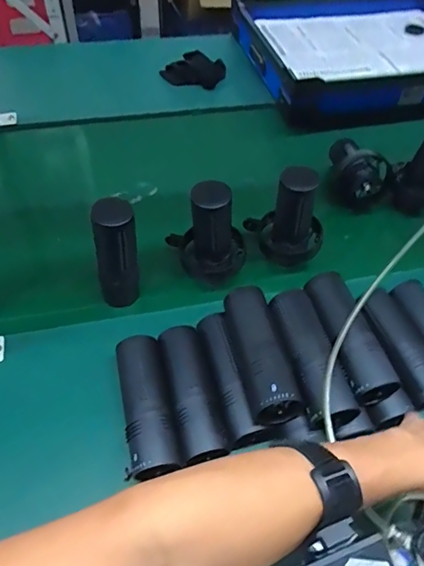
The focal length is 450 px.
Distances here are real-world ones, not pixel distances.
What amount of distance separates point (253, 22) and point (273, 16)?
0.313ft

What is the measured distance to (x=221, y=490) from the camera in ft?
0.91

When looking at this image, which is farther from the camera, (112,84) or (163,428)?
(112,84)

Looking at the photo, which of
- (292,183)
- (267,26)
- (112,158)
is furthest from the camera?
(112,158)

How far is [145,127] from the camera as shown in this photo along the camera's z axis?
1.53 meters

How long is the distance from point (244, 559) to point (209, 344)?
0.30 meters

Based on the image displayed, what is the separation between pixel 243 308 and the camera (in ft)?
1.78

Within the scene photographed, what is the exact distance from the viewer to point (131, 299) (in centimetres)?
66.4

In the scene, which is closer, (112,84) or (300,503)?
(300,503)

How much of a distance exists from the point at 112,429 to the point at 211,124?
1210 mm

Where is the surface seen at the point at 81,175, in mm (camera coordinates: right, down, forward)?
(-466, -384, 1608)

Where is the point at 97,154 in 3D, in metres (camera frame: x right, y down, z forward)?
(-0.399, -0.446, 1.558)

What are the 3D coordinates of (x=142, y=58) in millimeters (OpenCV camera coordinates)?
(-197, -635, 1272)

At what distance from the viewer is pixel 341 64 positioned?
3.687ft

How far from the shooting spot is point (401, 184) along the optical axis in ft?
2.70

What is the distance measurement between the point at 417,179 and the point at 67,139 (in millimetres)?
1117

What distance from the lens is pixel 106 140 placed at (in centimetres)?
154.3

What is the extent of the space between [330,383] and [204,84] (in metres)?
0.81

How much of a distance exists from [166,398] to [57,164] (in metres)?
1.24

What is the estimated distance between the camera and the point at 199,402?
1.713 feet

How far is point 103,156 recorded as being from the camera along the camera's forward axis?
61.80 inches

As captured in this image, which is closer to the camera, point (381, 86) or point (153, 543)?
point (153, 543)

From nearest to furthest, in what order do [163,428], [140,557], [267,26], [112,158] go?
[140,557]
[163,428]
[267,26]
[112,158]
